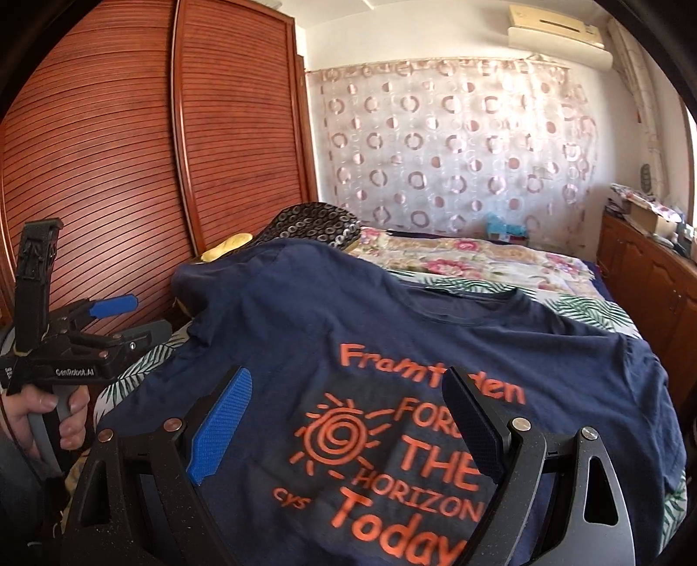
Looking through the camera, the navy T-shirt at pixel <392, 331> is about 32 cm away.
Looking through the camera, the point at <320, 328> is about 33 cm away.
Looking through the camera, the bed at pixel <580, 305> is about 32 cm away.
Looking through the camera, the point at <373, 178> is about 206 cm away.
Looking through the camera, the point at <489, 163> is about 161 cm away.
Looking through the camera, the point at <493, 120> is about 142 cm away.
